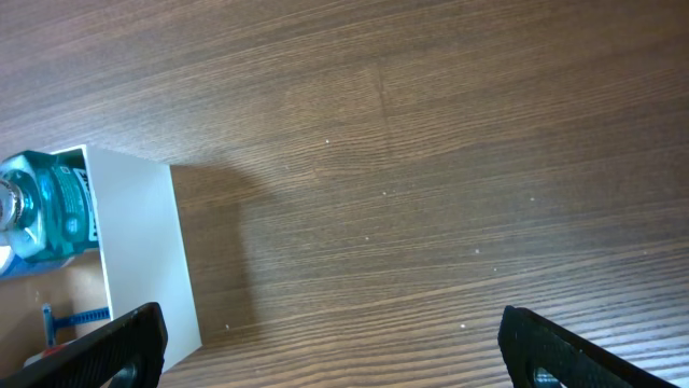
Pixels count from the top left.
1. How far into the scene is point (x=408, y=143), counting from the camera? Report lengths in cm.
Somewhere near 32.9cm.
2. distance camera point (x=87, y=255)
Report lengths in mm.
It's about 359mm away.
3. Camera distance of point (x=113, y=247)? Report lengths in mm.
The camera is 260mm from point (x=113, y=247).
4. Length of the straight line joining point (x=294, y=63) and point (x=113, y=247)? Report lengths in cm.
About 22.9cm.
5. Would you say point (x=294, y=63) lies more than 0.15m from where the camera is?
yes
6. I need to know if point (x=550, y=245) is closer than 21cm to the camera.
no
